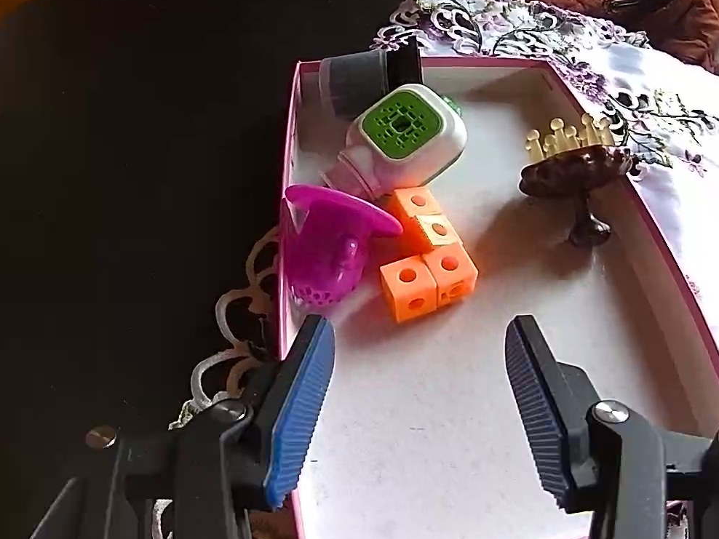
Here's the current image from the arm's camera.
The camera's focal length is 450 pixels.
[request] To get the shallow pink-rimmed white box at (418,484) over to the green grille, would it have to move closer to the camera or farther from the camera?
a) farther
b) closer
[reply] a) farther
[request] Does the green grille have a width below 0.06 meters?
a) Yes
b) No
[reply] a) Yes
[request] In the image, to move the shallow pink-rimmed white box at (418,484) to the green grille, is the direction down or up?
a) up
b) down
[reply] a) up
